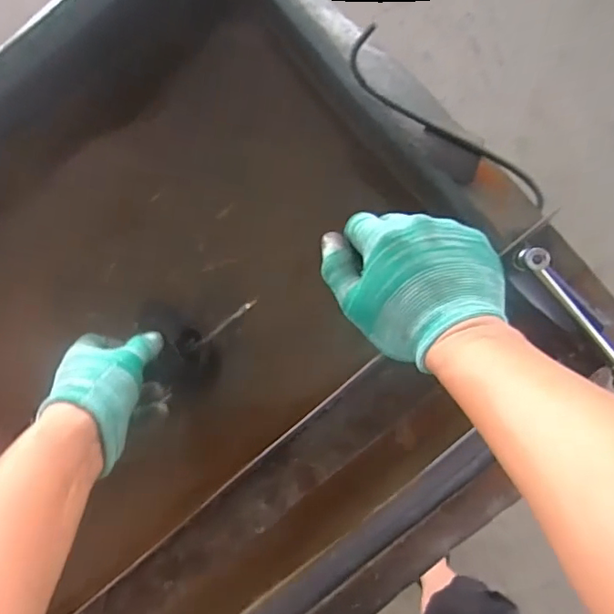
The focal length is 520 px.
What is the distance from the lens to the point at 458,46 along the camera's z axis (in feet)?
4.032

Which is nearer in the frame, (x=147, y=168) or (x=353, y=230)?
(x=353, y=230)

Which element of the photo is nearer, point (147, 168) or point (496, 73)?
point (147, 168)

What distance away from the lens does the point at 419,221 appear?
0.357 m

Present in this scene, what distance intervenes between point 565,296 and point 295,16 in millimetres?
328

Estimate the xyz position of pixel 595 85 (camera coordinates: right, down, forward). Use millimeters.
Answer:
(626, -481, 1119)

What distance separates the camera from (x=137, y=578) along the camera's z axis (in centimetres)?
42.7

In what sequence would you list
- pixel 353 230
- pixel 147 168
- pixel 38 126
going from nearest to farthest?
pixel 353 230
pixel 38 126
pixel 147 168

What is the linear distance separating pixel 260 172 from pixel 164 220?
0.133m

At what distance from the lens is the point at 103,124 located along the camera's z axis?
58.5 centimetres

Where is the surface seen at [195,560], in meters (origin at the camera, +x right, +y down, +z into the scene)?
(-0.092, 0.208, 0.423)

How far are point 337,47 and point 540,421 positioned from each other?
0.352 m

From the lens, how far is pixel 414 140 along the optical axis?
0.437 metres

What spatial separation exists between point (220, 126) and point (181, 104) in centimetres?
4.9

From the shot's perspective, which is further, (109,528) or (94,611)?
(109,528)

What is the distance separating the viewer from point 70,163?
1.952 ft

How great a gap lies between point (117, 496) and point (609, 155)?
46.93 inches

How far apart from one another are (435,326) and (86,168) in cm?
46.5

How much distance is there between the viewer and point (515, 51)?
1164 mm

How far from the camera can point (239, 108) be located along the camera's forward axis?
621 millimetres

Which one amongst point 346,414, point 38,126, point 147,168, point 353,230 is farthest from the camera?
point 147,168

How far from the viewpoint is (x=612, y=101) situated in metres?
1.117

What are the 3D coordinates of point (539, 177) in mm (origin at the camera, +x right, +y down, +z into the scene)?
(554, -309, 1227)
